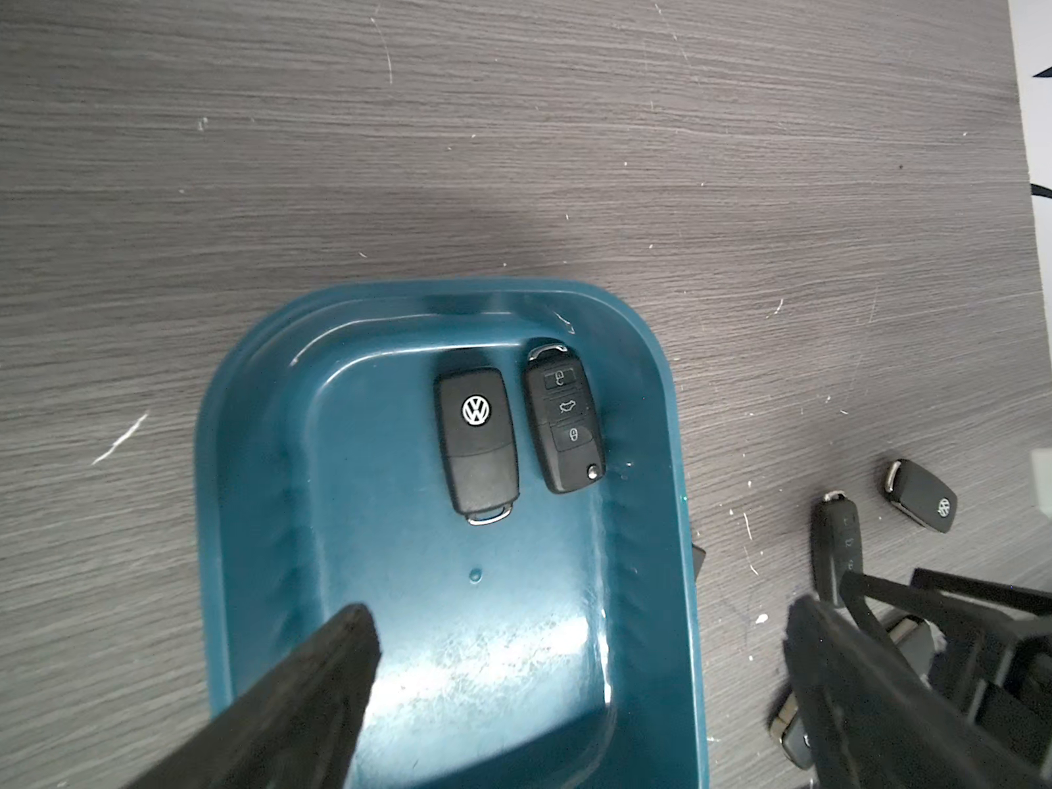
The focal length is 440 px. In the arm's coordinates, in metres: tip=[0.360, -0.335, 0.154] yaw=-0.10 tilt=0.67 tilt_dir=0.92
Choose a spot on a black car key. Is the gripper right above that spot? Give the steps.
Black car key: pixel (475, 423)
Where the gripper would land: (475, 518)
Error right in the image: about -0.002 m
Error up in the image: about 0.042 m
Image right, in the arm's axes = (cos(yaw), sin(yaw)) = (cos(-0.10), sin(-0.10)) = (0.995, -0.100)
Image up, in the arm's axes = (-sin(yaw), cos(yaw)) = (0.100, 0.995)
Move = error right * image right + error up * image up = -0.002 * (0.995, -0.100) + 0.042 * (0.100, 0.995) = (0.002, 0.042) m
Goal = tip + move = (0.360, -0.335) + (0.002, 0.042) = (0.362, -0.293) m
Distance to move = sqrt(0.002^2 + 0.042^2) = 0.042 m
Lined up (within 0.02 m)? 0.042 >= 0.02, so no
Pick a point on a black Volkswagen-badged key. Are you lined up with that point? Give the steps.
Black Volkswagen-badged key: pixel (922, 497)
Where the gripper would land: (475, 518)
Error right in the image: about 0.328 m
Error up in the image: about -0.012 m (as if seen from straight overhead; perspective puts the point's pixel above the landing spot)
Image right, in the arm's axes = (cos(yaw), sin(yaw)) = (cos(-0.10), sin(-0.10)) = (0.995, -0.100)
Image up, in the arm's axes = (-sin(yaw), cos(yaw)) = (0.100, 0.995)
Move = error right * image right + error up * image up = 0.328 * (0.995, -0.100) + (-0.012) * (0.100, 0.995) = (0.325, -0.045) m
Goal = tip + move = (0.360, -0.335) + (0.325, -0.045) = (0.685, -0.380) m
Distance to move = sqrt(0.325^2 + (-0.045)^2) = 0.328 m
Lined up (within 0.02 m)? 0.328 >= 0.02, so no
